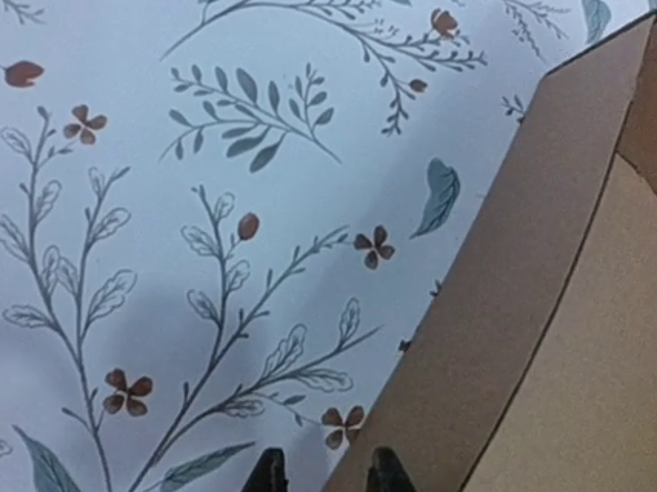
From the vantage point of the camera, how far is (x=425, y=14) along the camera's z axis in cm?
17.5

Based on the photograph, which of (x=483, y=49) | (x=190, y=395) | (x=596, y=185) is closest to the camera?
(x=596, y=185)

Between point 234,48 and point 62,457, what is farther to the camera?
point 234,48

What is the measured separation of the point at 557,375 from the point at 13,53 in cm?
20.3

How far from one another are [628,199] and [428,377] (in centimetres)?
11.6

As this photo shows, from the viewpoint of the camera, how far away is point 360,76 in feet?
0.537

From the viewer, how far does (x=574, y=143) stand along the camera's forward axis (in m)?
0.137

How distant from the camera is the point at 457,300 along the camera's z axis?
147 mm

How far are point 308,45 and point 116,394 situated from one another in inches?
4.72

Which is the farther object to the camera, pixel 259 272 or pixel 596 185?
pixel 259 272

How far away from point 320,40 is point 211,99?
4.2 cm

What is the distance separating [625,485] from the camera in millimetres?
172

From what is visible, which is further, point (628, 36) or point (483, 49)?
point (483, 49)

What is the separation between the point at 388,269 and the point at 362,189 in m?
0.026

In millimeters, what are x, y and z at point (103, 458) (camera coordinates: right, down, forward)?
(-61, 59, 128)

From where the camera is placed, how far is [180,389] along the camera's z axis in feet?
0.448

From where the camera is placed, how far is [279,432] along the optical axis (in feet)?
0.470

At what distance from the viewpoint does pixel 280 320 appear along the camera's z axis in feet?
0.483

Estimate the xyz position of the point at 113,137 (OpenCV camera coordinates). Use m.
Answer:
(-0.061, -0.030, 0.138)

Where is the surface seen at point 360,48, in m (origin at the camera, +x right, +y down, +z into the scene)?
(0.011, -0.065, 0.165)

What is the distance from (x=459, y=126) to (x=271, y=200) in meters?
0.071

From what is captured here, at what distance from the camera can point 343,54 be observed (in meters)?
0.163

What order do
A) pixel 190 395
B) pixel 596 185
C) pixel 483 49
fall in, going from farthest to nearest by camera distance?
pixel 483 49, pixel 190 395, pixel 596 185
